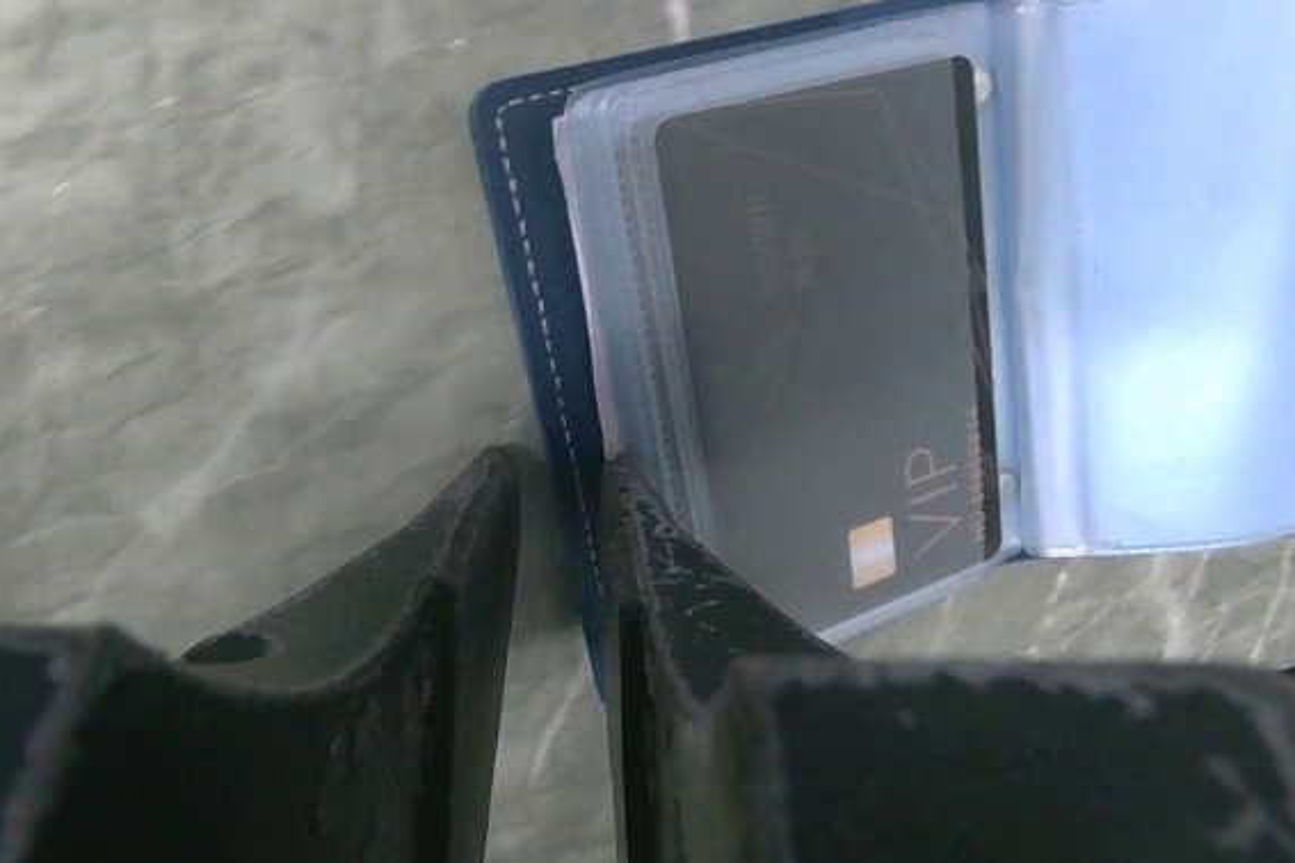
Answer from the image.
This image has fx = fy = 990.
the black credit card located at (818, 176) estimated length (centimetres): 8.5
camera depth of the card holder located at (1257, 108) (centimetres): 14.8
